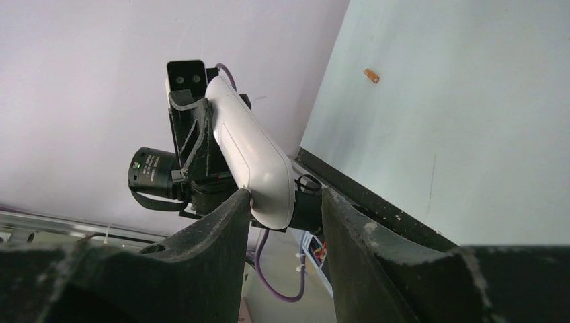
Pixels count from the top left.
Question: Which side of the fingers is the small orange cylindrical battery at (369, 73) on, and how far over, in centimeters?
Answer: Around 13.5 centimeters right.

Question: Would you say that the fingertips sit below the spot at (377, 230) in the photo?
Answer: No.

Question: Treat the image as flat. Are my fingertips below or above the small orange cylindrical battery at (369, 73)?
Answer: In the image, the fingertips are below the small orange cylindrical battery at (369, 73).

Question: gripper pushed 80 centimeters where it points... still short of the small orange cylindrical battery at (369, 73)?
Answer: no

